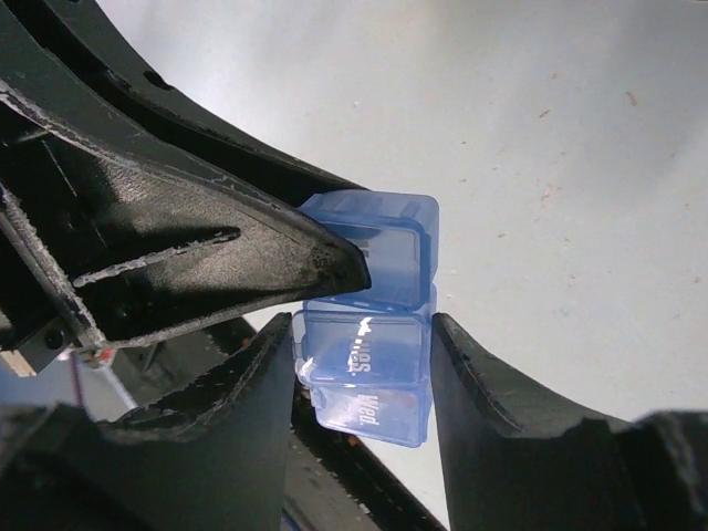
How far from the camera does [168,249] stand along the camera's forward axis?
0.432ft

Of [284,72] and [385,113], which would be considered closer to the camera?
[385,113]

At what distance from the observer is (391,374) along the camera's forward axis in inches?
5.52

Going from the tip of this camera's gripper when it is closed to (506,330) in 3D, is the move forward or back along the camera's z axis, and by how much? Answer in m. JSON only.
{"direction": "forward", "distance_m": 0.099}

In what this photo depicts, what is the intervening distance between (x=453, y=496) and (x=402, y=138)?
0.671 ft

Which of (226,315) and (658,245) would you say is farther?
(658,245)

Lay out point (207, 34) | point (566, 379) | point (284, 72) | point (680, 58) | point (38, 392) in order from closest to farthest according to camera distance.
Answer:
point (680, 58)
point (566, 379)
point (284, 72)
point (207, 34)
point (38, 392)

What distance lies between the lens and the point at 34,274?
0.130 meters

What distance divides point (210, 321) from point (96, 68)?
76mm

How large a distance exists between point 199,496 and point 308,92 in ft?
0.915

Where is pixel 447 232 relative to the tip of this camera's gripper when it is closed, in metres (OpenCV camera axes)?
(0.048, -0.036, 0.111)

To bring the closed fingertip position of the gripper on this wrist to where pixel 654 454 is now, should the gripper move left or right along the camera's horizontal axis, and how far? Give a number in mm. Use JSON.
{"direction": "right", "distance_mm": 21}

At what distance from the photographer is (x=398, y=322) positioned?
13.5 centimetres

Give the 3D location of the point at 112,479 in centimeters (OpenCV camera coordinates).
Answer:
(-2.4, 2.1, 4.7)

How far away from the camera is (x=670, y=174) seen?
0.202 m

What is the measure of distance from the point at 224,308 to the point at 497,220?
15.9 centimetres

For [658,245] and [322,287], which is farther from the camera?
[658,245]

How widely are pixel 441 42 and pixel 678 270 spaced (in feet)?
0.532

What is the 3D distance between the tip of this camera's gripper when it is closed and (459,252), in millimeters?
124

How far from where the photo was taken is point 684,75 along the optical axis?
0.196 meters

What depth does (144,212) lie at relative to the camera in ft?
0.431

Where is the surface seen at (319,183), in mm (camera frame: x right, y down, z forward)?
(-10, -24, 140)

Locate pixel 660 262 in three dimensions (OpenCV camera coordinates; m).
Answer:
(0.137, -0.001, 0.207)

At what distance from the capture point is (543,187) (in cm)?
23.1

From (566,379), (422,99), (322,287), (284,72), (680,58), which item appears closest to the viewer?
(322,287)

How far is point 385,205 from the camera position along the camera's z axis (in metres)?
0.131

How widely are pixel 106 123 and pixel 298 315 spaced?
71 mm
